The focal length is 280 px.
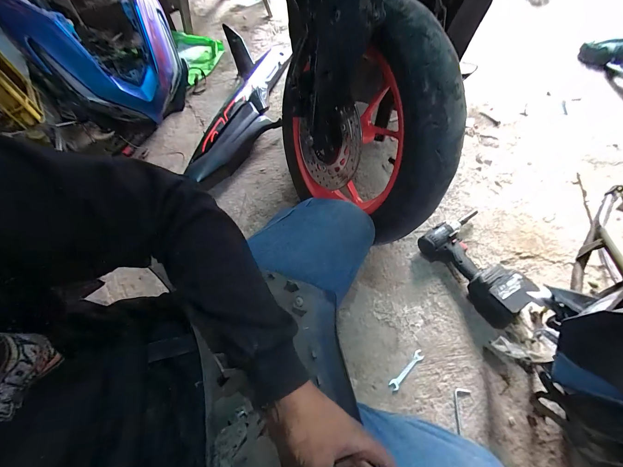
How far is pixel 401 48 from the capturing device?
0.451 metres

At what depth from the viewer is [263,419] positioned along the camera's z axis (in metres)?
0.308

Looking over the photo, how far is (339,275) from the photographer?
1.555 feet

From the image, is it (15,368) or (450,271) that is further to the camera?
(450,271)

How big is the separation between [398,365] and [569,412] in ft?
0.914

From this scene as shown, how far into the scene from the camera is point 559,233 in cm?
77.3

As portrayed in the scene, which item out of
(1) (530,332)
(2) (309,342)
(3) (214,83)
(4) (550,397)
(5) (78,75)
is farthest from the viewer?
(3) (214,83)

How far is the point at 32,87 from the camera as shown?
96.4cm

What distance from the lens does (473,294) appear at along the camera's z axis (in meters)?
0.662

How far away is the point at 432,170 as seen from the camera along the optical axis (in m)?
0.467

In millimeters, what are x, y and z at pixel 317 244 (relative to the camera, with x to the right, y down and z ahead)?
(10, 17, 459)

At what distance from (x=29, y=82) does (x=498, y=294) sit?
156.4 centimetres

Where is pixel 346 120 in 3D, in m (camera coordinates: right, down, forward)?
(0.071, -0.229, 0.559)

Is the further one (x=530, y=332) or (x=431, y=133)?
(x=530, y=332)

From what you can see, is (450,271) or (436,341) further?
(450,271)

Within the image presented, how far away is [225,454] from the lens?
10.67 inches

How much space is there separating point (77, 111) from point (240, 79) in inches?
23.45

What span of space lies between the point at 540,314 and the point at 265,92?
44.13 inches

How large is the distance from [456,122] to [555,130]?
0.914 metres

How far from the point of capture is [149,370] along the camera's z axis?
0.302 m

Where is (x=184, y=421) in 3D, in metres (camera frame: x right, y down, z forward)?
(-0.129, 0.191, 0.286)

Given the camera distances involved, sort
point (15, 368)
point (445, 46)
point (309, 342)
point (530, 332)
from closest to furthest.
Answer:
point (15, 368) < point (309, 342) < point (445, 46) < point (530, 332)

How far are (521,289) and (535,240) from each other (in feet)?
0.786
